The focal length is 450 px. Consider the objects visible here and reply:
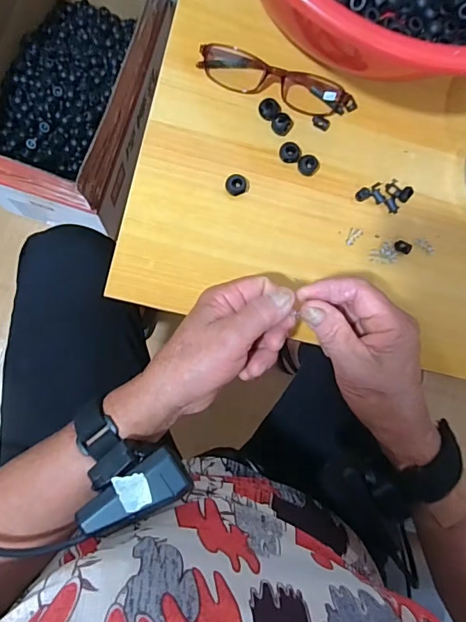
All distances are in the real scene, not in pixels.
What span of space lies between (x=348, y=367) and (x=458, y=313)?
17.4 centimetres

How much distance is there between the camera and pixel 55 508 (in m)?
0.29

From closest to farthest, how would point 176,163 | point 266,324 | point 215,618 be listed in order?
point 215,618 < point 266,324 < point 176,163

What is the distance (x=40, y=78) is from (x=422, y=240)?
607 millimetres

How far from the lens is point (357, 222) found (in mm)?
408

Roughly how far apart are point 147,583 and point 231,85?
14.81 inches

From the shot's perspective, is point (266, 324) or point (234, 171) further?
point (234, 171)

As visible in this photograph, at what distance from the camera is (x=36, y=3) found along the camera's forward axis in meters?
0.72

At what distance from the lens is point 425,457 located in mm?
302

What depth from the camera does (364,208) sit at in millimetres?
410

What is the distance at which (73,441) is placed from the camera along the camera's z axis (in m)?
0.30

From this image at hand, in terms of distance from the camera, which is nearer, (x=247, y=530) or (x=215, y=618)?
(x=215, y=618)

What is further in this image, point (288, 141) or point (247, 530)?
point (288, 141)

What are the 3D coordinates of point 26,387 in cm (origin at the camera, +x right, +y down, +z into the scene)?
(-18.2, 6.8, 39.8)

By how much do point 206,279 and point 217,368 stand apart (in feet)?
0.34

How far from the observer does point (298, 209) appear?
40.1 centimetres

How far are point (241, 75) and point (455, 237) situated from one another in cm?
24.4

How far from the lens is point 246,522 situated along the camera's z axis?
0.32 m

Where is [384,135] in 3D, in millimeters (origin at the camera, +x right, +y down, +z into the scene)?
(140, -162, 416)

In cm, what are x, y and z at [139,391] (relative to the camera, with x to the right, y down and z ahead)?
(-6.4, 5.5, 30.7)

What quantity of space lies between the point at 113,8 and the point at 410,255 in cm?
70.1

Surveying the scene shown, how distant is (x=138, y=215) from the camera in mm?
377

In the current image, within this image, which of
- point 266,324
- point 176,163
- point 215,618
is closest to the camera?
point 215,618
